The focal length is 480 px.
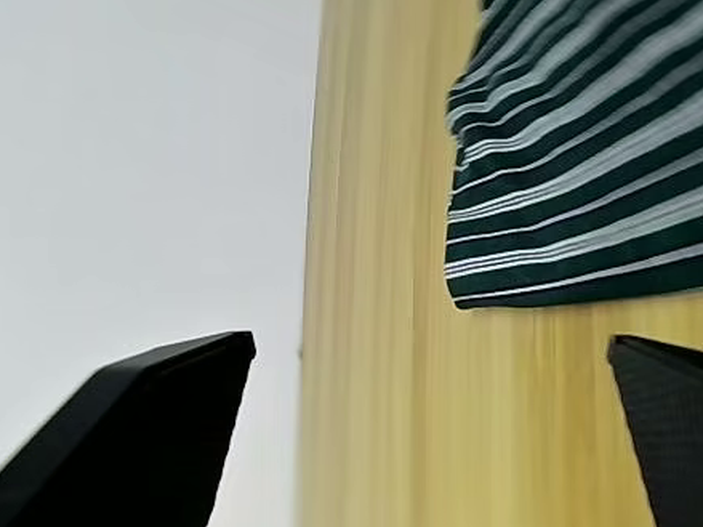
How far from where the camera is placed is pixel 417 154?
418 millimetres

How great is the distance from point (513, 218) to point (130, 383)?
227 mm

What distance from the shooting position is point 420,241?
0.395 metres

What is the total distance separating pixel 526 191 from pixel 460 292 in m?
0.084

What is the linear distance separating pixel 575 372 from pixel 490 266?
0.276ft

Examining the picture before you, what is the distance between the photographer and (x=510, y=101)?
0.887ft

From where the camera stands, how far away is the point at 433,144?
38.8cm

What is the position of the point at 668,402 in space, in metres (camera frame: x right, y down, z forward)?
(0.050, 0.022, 0.069)

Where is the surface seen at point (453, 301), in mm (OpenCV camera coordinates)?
(70, 26, 324)

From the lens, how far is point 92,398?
66mm

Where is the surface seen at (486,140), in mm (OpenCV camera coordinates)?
(81, -74, 290)

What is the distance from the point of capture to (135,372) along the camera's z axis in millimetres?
70

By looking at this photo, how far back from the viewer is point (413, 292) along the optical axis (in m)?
0.397

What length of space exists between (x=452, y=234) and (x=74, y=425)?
0.283 m

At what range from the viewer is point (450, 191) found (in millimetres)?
332

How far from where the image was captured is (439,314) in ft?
1.133
